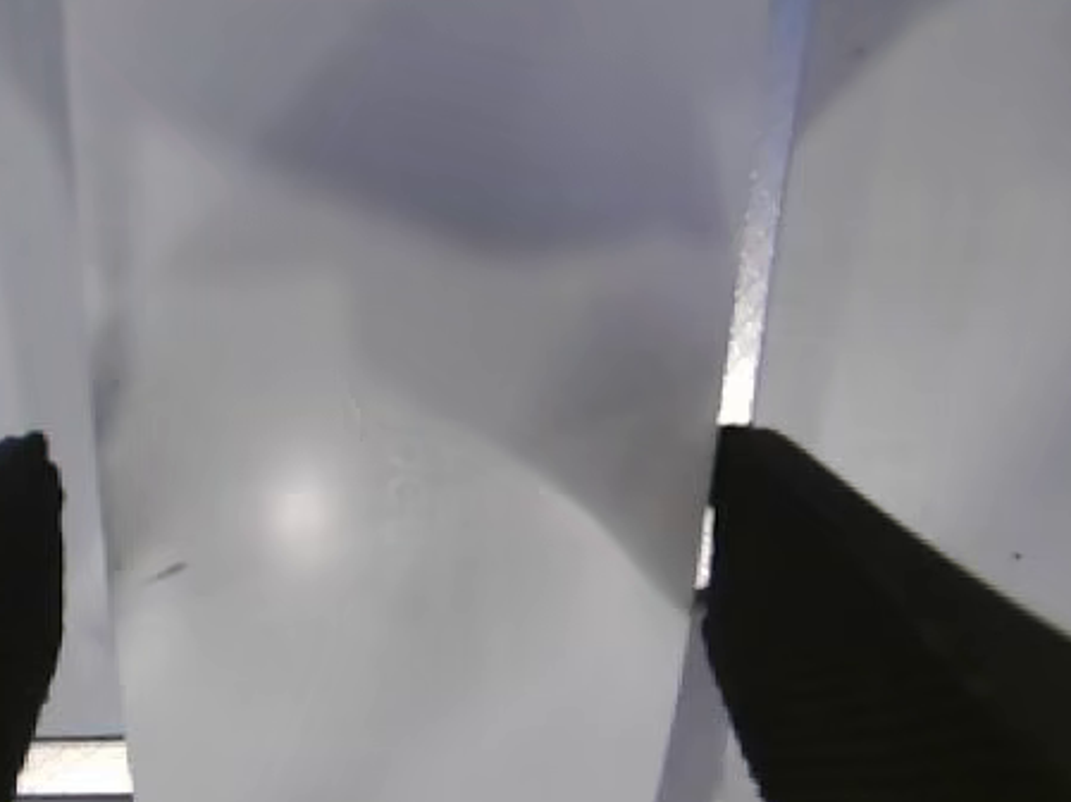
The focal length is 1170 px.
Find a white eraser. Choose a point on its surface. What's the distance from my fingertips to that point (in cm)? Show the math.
Where the fingertips would meet: at (380, 505), depth ≈ 12.1 cm
White eraser: at (411, 208), depth ≈ 10.7 cm
Forward = object depth - fingertip depth = 10.7 - 12.1 = -1.4 cm
Right of the fingertips ≈ 0.3 cm
Down from the fingertips ≈ -3.0 cm
Total distance = √(forward² + right² + down²) = √((-1.4)² + 0.3² + (-3.0)²) = 3.3 cm
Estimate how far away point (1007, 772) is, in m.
0.07
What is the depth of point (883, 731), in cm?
8.5
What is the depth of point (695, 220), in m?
0.11
